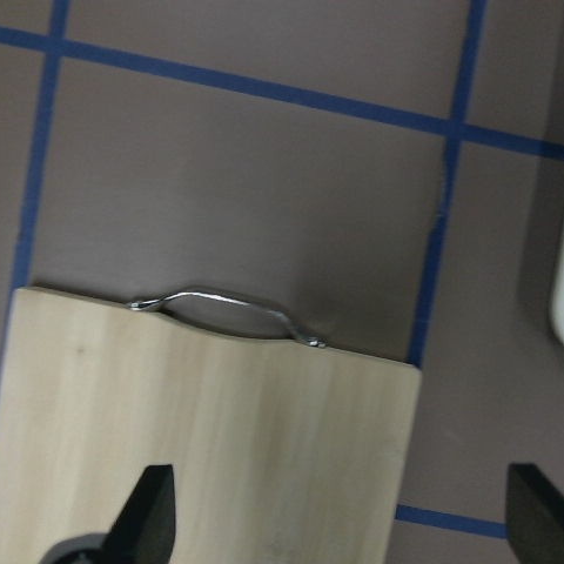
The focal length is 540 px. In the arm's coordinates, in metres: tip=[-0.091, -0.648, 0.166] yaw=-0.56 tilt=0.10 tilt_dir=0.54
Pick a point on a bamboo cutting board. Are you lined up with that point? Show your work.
Bamboo cutting board: at (283, 435)
Spot straight below the gripper: (304, 376)
Gap right in the picture: about -0.013 m
Gap up in the picture: about -0.035 m
Picture right, in the arm's axes = (cos(yaw), sin(yaw)) = (cos(-0.56), sin(-0.56)) = (0.847, -0.531)
Picture up, in the arm's axes = (-sin(yaw), cos(yaw)) = (0.531, 0.847)
Move = gap right * picture right + gap up * picture up = -0.013 * (0.847, -0.531) + (-0.035) * (0.531, 0.847) = (-0.030, -0.023) m
Target = tip + move = (-0.091, -0.648) + (-0.030, -0.023) = (-0.121, -0.671) m
Length of the move = sqrt((-0.030)^2 + (-0.023)^2) = 0.038 m
Lined up (within 0.02 m)? 0.038 >= 0.02, so no
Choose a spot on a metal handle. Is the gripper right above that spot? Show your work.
Metal handle: at (296, 331)
Spot straight below the gripper: (304, 376)
Gap right in the picture: about -0.004 m
Gap up in the picture: about 0.025 m
Picture right, in the arm's axes = (cos(yaw), sin(yaw)) = (cos(-0.56), sin(-0.56)) = (0.847, -0.531)
Picture up, in the arm's axes = (-sin(yaw), cos(yaw)) = (0.531, 0.847)
Move = gap right * picture right + gap up * picture up = -0.004 * (0.847, -0.531) + 0.025 * (0.531, 0.847) = (0.010, 0.023) m
Target = tip + move = (-0.091, -0.648) + (0.010, 0.023) = (-0.081, -0.625) m
Length of the move = sqrt(0.010^2 + 0.023^2) = 0.025 m
Lined up (within 0.02 m)? 0.025 >= 0.02, so no
